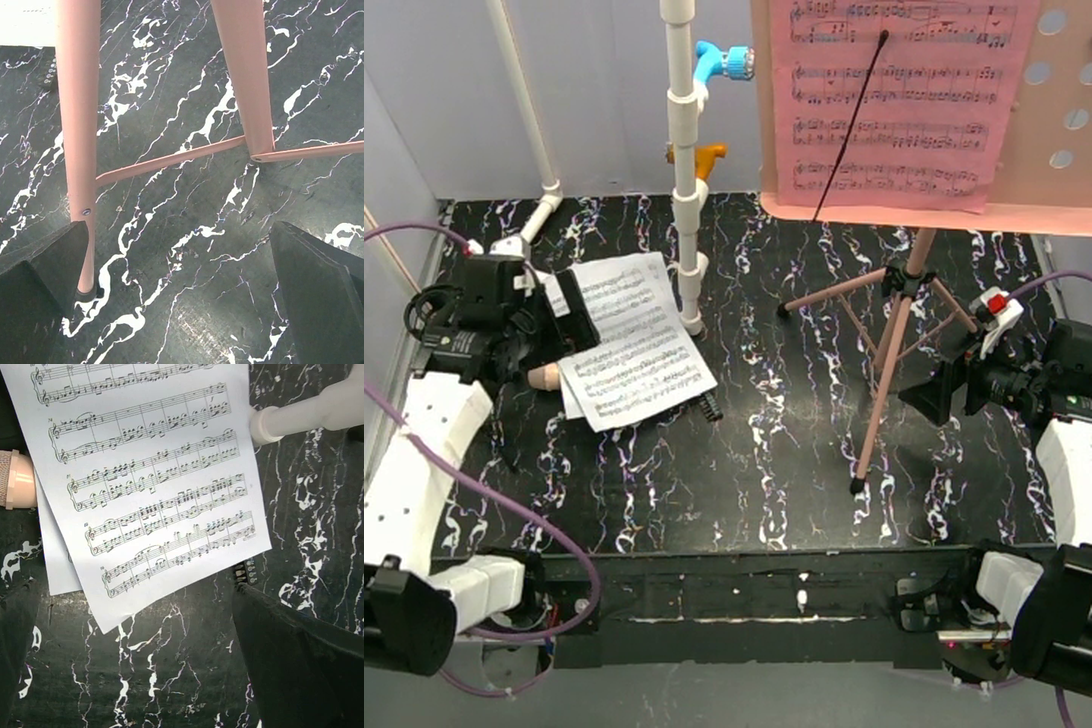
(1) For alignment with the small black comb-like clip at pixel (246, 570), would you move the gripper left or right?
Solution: right
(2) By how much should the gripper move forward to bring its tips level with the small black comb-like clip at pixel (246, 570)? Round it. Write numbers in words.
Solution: fourteen centimetres
